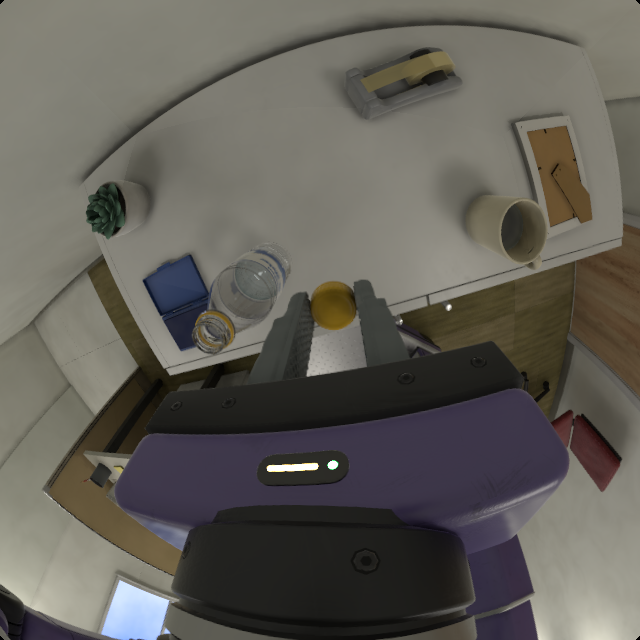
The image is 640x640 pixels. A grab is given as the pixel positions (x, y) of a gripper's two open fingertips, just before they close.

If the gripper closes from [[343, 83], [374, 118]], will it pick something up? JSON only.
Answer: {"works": false, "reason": "finger_hits_object"}

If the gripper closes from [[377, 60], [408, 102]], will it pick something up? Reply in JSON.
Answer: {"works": true}

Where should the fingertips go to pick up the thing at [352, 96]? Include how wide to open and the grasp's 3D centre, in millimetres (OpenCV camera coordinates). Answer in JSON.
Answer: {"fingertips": [[383, 53], [394, 115]], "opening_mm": 89, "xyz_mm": [81, -278, 225]}

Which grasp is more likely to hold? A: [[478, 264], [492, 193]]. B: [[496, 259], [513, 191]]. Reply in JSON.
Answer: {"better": "B", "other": "slips"}

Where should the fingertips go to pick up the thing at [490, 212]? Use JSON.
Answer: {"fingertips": [[485, 252], [496, 191]]}

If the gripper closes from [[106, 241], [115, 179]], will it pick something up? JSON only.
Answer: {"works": true}

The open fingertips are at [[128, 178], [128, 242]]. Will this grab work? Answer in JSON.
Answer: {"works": false, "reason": "slips"}

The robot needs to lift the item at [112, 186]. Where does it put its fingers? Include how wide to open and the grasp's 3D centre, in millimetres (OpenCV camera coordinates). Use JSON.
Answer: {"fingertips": [[102, 181], [117, 240]], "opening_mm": 89, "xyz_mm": [-288, -149, 270]}

